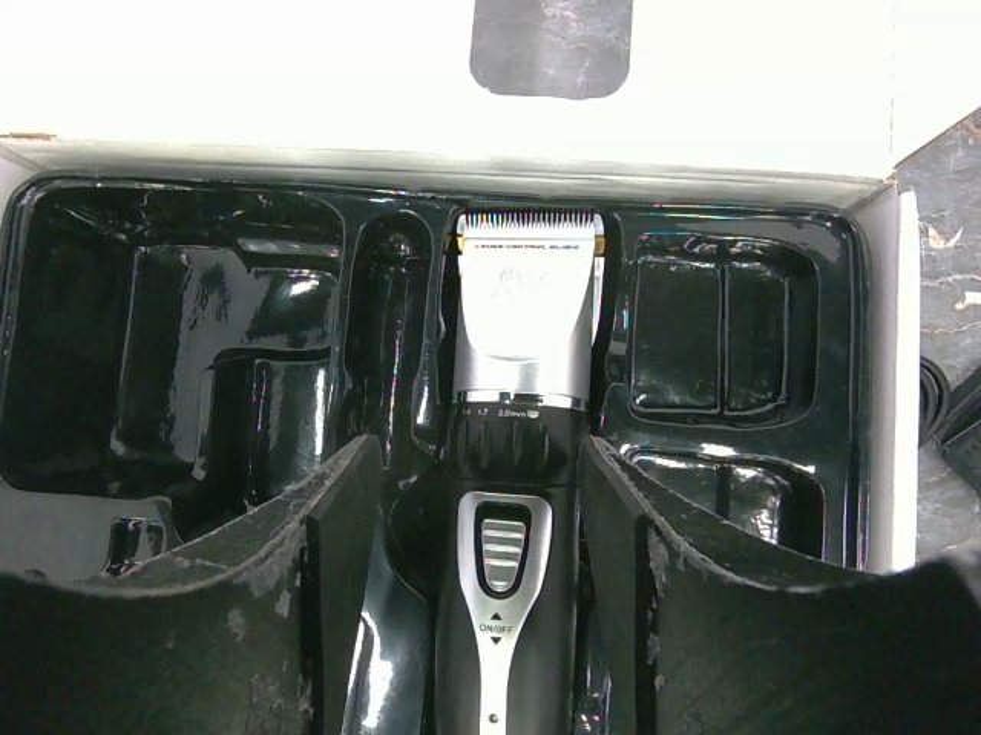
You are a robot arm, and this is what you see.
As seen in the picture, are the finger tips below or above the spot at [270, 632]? In the picture, the finger tips are above the spot at [270, 632].
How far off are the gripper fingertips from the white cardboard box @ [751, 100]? Around 12.1 cm to the white cardboard box @ [751, 100].
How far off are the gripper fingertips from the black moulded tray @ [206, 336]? Around 12.2 cm to the black moulded tray @ [206, 336].
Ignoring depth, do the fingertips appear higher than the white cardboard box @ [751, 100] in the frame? No.
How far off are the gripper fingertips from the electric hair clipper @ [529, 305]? Around 5.0 cm to the electric hair clipper @ [529, 305].
